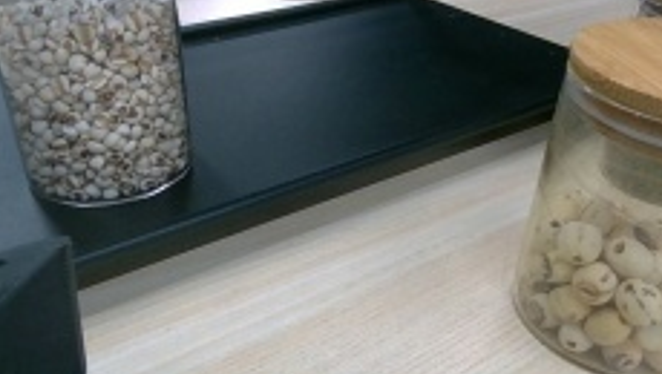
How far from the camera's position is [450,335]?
0.628 ft

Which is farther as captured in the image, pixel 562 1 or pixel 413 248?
pixel 562 1

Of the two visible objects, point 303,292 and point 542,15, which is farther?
point 542,15

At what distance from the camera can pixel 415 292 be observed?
0.684ft

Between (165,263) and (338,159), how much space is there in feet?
0.286

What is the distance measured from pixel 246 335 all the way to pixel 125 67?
9.5 cm

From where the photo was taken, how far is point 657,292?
16.0 centimetres

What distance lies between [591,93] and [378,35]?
0.891ft

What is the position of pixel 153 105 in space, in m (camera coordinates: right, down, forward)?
(-0.062, -0.028, 0.219)

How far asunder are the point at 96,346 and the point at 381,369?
0.274 feet

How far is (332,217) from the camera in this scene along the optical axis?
245 millimetres

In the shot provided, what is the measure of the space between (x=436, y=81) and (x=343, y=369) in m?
0.207

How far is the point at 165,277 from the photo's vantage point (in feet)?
0.687

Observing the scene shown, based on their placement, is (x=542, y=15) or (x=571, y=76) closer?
(x=571, y=76)

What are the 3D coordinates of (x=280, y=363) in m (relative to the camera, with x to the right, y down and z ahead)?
(-0.015, 0.051, 0.179)

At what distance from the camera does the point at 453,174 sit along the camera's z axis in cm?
27.6

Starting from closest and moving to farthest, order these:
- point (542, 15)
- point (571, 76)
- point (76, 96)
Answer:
point (571, 76), point (76, 96), point (542, 15)

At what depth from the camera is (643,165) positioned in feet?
0.485

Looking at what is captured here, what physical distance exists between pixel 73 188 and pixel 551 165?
0.161m

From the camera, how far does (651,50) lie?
161mm

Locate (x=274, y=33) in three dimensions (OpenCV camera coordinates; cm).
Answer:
(-3.7, -9.9, 41.0)

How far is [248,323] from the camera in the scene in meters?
0.192

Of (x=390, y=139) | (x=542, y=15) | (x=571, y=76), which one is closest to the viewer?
(x=571, y=76)
